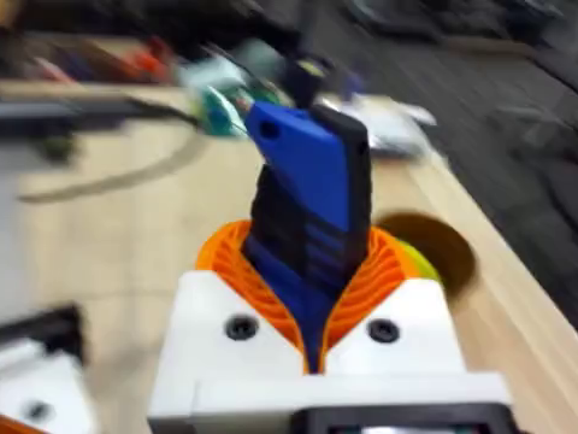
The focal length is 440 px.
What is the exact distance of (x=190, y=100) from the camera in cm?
84.2

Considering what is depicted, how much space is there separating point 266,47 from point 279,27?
3.465ft

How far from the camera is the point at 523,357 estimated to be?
0.544 metres

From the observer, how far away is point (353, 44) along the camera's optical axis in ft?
10.744

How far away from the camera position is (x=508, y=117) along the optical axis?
288.5 cm

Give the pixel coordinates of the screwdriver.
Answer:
(306, 217)

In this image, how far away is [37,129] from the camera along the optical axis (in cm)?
23.9

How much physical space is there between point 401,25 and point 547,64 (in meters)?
1.378

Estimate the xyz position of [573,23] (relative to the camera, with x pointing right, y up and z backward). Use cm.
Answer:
(235.2, 159.9, -355.3)

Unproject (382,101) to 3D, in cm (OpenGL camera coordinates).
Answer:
(20.5, 25.3, -96.0)

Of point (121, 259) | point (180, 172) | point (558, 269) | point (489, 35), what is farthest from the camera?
point (489, 35)

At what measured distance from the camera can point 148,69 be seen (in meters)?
1.271

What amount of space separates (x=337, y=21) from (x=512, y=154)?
1.851m

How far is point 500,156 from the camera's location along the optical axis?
2505 millimetres

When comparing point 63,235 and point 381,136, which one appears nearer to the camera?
point 63,235

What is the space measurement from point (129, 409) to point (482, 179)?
223.8 centimetres

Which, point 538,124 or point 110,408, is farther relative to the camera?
point 538,124

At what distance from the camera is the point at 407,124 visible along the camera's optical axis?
34.25 inches
